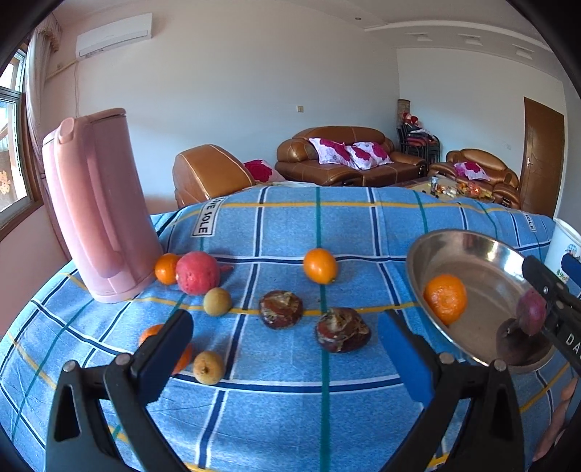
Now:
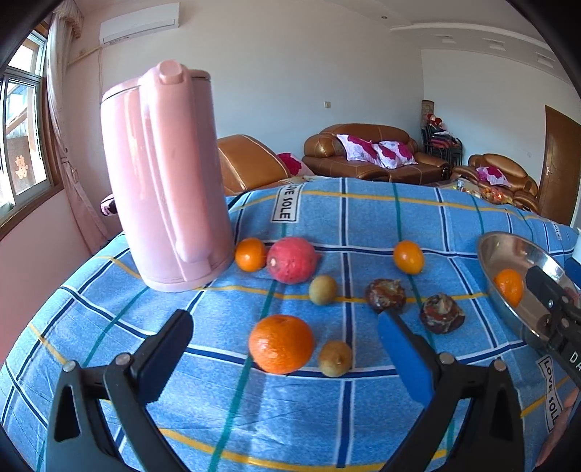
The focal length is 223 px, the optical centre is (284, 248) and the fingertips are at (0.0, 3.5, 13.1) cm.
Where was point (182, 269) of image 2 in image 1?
[111, 284]
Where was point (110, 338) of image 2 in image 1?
[61, 341]
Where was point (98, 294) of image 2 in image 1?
[56, 305]
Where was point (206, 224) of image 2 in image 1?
[105, 249]
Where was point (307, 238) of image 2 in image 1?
[220, 251]
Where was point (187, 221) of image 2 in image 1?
[90, 248]
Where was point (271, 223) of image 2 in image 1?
[191, 238]
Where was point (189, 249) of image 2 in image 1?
[97, 269]
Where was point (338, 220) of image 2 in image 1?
[253, 231]
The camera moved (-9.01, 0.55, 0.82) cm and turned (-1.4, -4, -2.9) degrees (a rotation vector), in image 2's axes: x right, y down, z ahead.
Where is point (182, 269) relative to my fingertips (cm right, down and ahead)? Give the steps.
In image 1: (111, 284)
Lens distortion: too large to triangulate
Estimated depth ≈ 21.6 cm
Right of the camera ≈ -10.7 cm
Down from the camera ≈ 2.3 cm
Offset = (right, down, depth) - fingertips = (-10.7, 2.3, 21.6) - (0.0, 3.5, 13.1) = (-10.7, -1.2, 8.5) cm
Between the fingers? no
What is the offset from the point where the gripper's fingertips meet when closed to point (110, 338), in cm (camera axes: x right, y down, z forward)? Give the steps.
In image 1: (61, 341)
Lens distortion: too large to triangulate
Estimated depth ≈ 15.7 cm
Right of the camera ≈ -17.3 cm
Down from the camera ≈ 9.0 cm
Offset = (right, down, depth) - fingertips = (-17.3, 9.0, 15.7) - (0.0, 3.5, 13.1) = (-17.3, 5.5, 2.6) cm
Between the fingers? no
